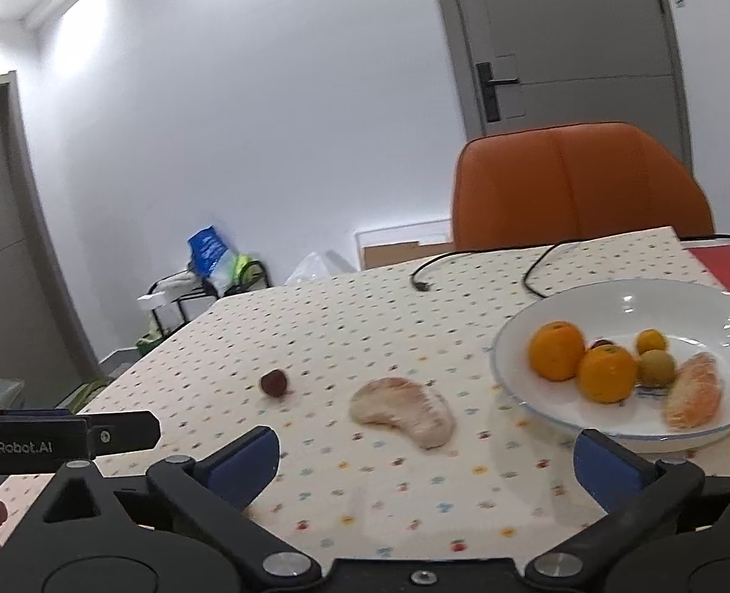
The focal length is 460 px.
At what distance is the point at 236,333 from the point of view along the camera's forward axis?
56.4 centimetres

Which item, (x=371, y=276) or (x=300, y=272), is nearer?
(x=371, y=276)

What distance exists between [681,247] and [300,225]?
167.8 centimetres

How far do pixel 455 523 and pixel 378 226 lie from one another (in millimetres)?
1721

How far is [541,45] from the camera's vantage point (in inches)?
56.05

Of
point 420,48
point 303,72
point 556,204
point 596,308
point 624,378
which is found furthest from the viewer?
point 303,72

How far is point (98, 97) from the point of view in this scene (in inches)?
80.54

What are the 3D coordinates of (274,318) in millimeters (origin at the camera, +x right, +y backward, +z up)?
(-114, -577, -27)

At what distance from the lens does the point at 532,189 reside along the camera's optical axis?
2.279 feet

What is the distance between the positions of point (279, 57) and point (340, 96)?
33.4 cm

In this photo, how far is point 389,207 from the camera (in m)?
1.85

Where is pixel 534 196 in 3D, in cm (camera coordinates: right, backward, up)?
(26.7, -69.4, 16.3)

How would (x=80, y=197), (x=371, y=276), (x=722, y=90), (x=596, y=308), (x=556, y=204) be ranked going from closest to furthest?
(x=596, y=308) → (x=371, y=276) → (x=556, y=204) → (x=722, y=90) → (x=80, y=197)

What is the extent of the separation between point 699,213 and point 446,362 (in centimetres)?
58.3

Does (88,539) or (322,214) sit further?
(322,214)

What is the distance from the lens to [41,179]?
7.256ft

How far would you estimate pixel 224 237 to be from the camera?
83.46 inches

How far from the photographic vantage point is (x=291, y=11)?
5.397ft

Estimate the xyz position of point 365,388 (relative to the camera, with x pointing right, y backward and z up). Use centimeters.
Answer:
(0.0, -33.7, -6.7)

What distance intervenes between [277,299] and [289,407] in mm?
302

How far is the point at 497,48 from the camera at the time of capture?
1477 mm

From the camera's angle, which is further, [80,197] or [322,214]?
[80,197]

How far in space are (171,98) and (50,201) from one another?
1.09m
